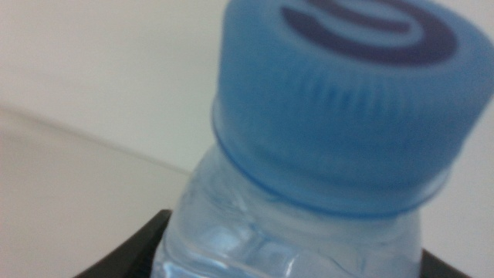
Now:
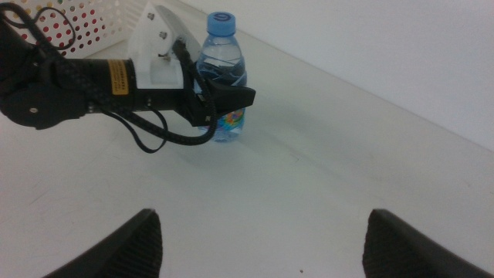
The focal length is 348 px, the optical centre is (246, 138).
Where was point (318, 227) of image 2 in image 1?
out of view
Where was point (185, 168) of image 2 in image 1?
out of view
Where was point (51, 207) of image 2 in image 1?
out of view
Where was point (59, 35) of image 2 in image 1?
out of view
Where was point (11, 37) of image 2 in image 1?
moved
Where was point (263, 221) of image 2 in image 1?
out of view
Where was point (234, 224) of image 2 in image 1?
out of view
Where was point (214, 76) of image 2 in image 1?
moved
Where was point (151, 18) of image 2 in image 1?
moved
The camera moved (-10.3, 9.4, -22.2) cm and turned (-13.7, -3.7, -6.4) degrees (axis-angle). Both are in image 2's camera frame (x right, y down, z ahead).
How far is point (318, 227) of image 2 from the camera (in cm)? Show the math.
In image 1: out of view, so can't triangulate
Estimated depth ≈ 41.4 cm
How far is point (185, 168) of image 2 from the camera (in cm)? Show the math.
In image 1: out of view, so can't triangulate
Estimated depth ≈ 45.9 cm
